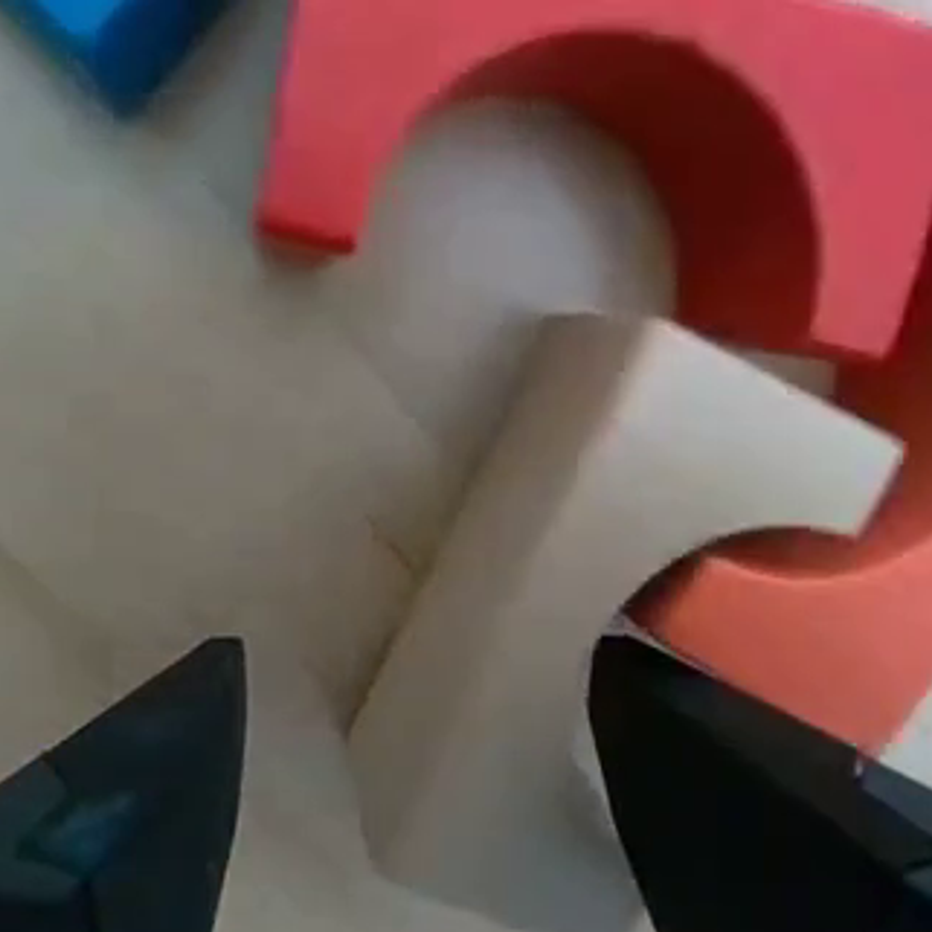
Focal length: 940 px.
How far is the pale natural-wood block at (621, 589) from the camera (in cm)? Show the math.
Actual size ≈ 6.0 cm
Edge pixels: (470, 907), (731, 362)
Apparent size = √((731 - 470)² + (907 - 362)²) = 604 px
Depth = focal length · actual size / apparent size = 940 · 6.0 / 604 = 9.3 cm
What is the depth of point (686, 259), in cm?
10.9
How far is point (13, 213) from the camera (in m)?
0.106
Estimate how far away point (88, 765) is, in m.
0.071
